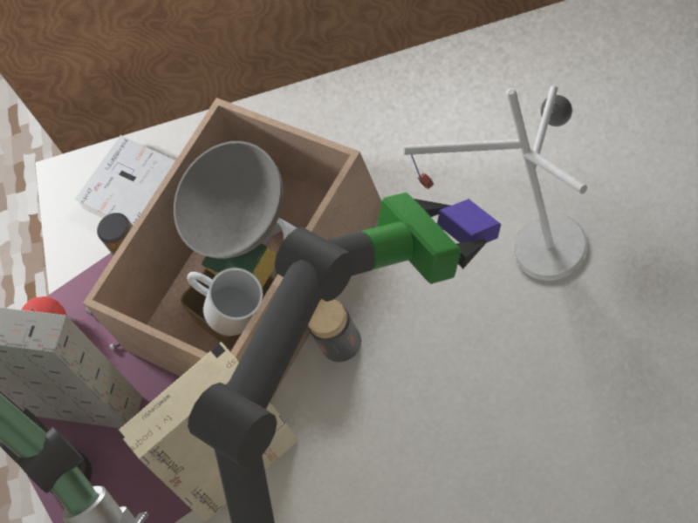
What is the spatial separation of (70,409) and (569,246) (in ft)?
2.560

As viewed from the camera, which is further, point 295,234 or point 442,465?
point 442,465

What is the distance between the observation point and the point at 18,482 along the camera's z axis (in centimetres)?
301.0

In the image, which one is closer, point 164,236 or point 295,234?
point 295,234

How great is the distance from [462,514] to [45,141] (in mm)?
1704

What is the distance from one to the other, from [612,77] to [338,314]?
595mm

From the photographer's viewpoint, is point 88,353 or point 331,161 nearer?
point 88,353

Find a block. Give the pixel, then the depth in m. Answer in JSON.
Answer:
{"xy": [468, 222], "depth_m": 1.880}

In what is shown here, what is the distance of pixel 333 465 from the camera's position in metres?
2.141

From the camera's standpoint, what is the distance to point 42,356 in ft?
6.619

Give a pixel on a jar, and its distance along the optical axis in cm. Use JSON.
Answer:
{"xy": [334, 331], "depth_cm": 212.7}

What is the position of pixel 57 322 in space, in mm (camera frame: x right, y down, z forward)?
(-395, 82, 2011)

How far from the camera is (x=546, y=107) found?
203.9 cm

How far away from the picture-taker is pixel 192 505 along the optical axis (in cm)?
208.6

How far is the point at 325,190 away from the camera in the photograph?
235.4 centimetres

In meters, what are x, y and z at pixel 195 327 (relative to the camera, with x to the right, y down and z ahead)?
(-0.236, 0.102, 2.294)

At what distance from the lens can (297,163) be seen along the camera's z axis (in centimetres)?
231.4

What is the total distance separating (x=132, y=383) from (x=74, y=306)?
18.1 centimetres

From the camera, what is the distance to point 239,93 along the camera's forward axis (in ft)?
8.792
